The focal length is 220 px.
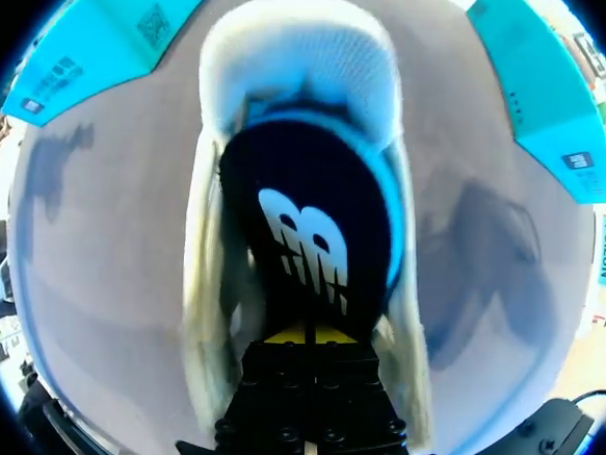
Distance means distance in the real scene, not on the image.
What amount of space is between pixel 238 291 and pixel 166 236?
69 millimetres

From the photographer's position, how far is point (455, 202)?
0.493 feet

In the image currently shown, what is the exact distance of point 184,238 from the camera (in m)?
0.143

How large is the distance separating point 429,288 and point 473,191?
98 millimetres

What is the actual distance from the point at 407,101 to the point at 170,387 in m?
0.341

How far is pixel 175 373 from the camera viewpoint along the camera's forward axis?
0.142 metres

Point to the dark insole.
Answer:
(308,244)

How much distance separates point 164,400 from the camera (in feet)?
0.461

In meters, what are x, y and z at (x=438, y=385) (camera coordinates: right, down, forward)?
(0.141, 0.164, 0.151)

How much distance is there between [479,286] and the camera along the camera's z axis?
0.499ft

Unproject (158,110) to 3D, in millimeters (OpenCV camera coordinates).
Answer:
(-127, -104, 141)

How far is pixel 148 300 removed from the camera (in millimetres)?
142

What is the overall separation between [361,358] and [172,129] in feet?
0.640

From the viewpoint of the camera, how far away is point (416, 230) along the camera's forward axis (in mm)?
149

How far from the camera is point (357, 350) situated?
0.070m
